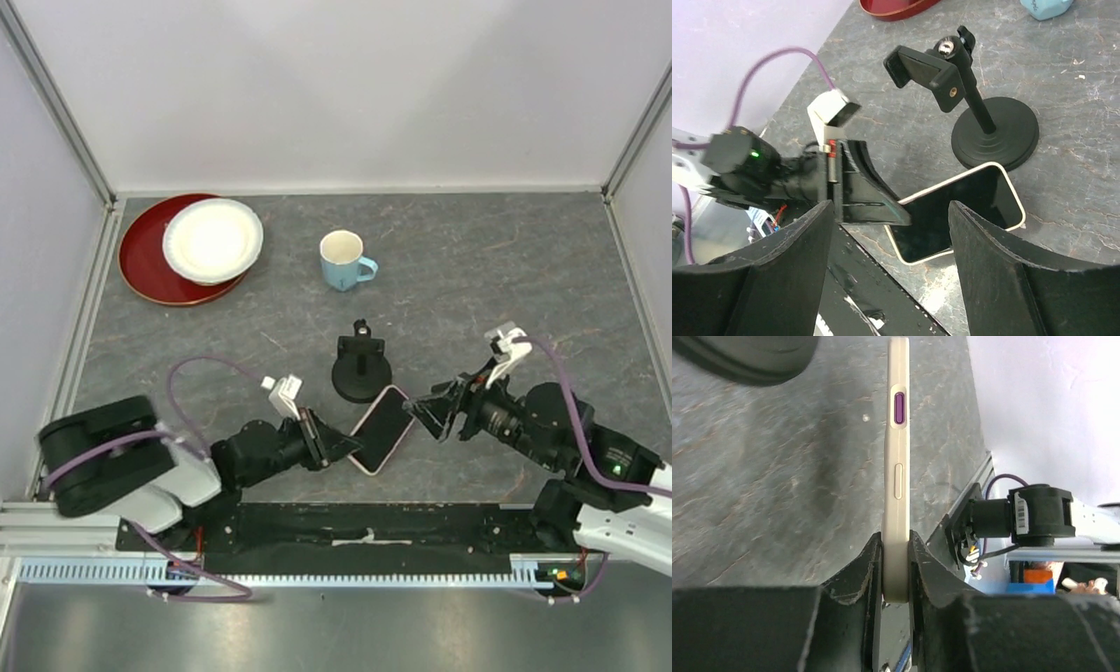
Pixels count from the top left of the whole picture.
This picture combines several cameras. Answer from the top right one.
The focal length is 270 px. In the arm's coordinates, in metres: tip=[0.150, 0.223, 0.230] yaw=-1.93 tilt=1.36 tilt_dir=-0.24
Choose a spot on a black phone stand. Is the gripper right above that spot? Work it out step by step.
Black phone stand: at (980, 119)
Where the gripper would land: (988, 258)
Offset right in the picture ≈ 0.028 m (as if seen from straight overhead; perspective puts the point's pixel left of the landing spot)
Offset up in the picture ≈ 0.149 m
Picture right, in the arm's axes = (cos(yaw), sin(yaw)) = (cos(-1.93), sin(-1.93)) = (-0.352, -0.936)
Picture up, in the arm's axes = (-sin(yaw), cos(yaw)) = (0.936, -0.352)
Move = offset right × picture right + offset up × picture up = 0.028 × (-0.352, -0.936) + 0.149 × (0.936, -0.352) = (0.130, -0.079) m
Target = tip + move = (0.150, 0.223) + (0.130, -0.079) = (0.280, 0.144) m
Length of the move = √(0.130² + (-0.079)²) = 0.152 m
Lined up (within 0.02 m)? 0.152 ≥ 0.02, so no
